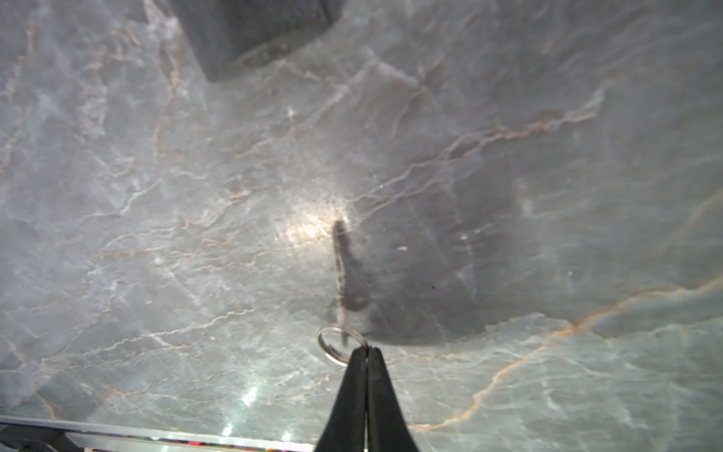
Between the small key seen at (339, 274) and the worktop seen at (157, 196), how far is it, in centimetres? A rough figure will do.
roughly 7 cm
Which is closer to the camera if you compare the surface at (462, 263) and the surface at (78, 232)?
the surface at (462, 263)
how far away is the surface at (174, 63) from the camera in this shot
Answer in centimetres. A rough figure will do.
roughly 7 cm
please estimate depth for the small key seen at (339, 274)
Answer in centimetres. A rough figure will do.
roughly 9 cm
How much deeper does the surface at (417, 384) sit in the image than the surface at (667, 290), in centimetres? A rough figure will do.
roughly 4 cm
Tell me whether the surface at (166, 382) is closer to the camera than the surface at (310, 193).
no
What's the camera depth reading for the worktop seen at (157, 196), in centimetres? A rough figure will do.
roughly 9 cm
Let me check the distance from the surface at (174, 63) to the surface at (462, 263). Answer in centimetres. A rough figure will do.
roughly 10 cm
